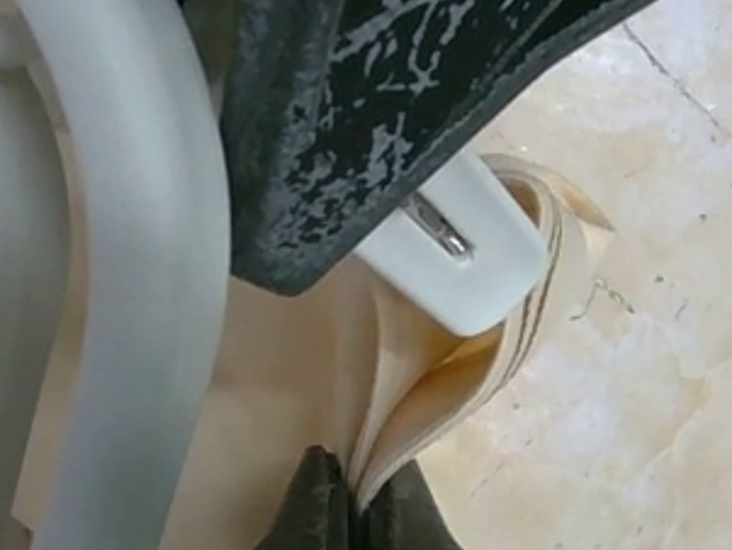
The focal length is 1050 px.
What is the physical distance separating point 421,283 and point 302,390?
0.053 meters

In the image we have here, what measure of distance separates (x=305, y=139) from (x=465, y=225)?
0.042 meters

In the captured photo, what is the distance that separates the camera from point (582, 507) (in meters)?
0.211

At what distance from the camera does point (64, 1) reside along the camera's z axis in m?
0.077

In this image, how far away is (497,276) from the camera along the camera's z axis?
0.117 metres

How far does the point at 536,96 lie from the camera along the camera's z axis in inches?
8.13

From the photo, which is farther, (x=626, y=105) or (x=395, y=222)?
(x=626, y=105)

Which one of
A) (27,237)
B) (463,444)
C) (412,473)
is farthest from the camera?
(463,444)

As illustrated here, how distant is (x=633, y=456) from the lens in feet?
0.699

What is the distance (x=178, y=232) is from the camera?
3.11 inches

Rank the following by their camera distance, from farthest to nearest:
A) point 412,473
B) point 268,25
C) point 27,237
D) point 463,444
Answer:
point 463,444
point 412,473
point 27,237
point 268,25

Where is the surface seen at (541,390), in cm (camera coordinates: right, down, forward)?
(3.5, 2.3, 20.9)

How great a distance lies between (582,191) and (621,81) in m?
0.023

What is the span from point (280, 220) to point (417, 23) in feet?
0.058

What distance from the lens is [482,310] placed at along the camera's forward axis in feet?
0.388

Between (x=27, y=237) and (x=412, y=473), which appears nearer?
(x=27, y=237)

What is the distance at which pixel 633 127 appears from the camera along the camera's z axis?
211 millimetres

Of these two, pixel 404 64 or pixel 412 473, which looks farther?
pixel 412 473

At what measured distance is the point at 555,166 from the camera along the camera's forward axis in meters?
0.208

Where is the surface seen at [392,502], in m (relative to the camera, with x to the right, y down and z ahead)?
(0.003, 0.026, 0.118)

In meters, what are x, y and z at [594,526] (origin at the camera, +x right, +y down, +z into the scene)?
(0.047, 0.052, 0.212)

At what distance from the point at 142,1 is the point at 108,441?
34 millimetres

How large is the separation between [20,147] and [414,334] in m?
0.059
